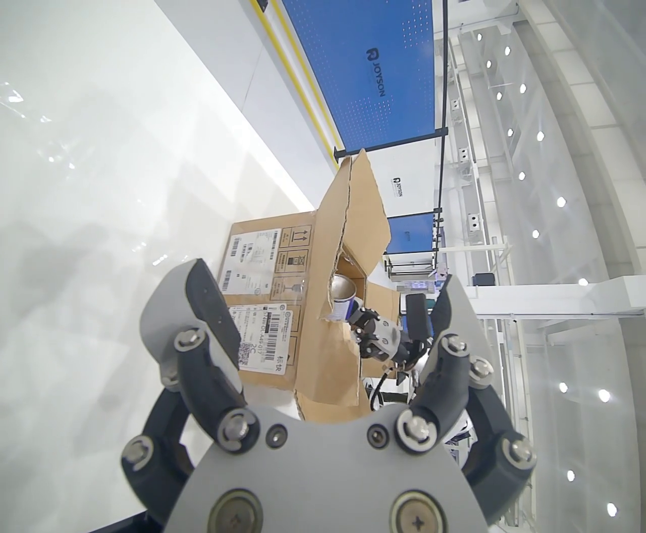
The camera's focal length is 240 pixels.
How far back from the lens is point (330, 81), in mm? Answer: 1969 millimeters.
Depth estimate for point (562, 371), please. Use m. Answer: 6.03 meters.
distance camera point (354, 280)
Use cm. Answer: 61 centimeters.
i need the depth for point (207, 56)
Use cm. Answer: 110 centimeters.
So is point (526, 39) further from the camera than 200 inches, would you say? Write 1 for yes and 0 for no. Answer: 1
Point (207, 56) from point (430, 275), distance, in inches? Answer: 247 inches.
